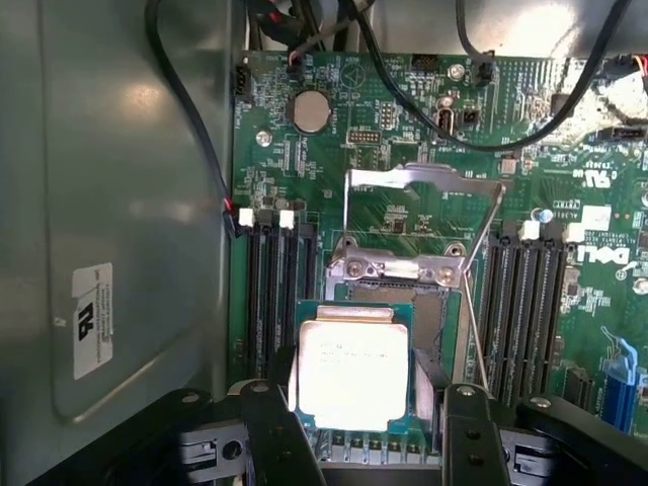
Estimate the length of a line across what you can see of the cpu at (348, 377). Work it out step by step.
Real size ~ 4.3 cm
Edges: (346, 431), (352, 306)
Apparent size = sqrt((352 - 346)**2 + (431 - 306)**2) = 125 px
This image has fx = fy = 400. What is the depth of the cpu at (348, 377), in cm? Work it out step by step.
Depth = focal length * real size / apparent size = 400 * 4.3 / 125 = 13.8 cm
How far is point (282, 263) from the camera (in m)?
0.21
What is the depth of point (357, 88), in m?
0.20
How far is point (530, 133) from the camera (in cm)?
19.4
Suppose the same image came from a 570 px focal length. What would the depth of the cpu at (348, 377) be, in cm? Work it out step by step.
Depth = focal length * real size / apparent size = 570 * 4.3 / 125 = 19.6 cm
